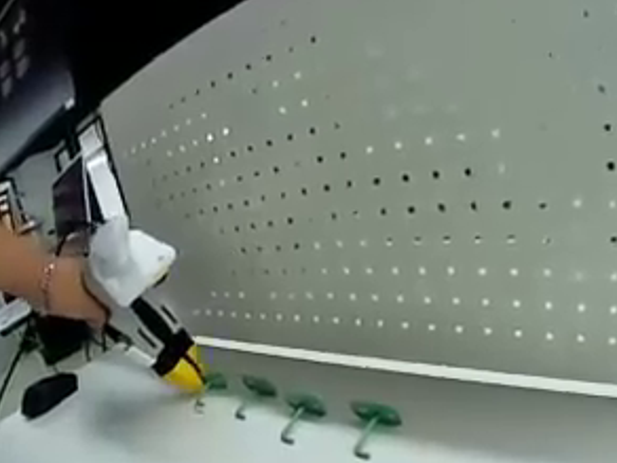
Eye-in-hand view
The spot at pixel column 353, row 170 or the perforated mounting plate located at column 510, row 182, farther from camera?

The spot at pixel column 353, row 170.

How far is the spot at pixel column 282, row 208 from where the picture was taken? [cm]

43.1 centimeters.

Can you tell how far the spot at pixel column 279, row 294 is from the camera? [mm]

471 millimeters.

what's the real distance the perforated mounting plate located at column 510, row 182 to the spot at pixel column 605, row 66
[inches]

4.4 inches.

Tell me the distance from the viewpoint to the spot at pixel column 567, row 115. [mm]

254 millimeters.

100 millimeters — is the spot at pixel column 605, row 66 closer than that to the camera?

No.

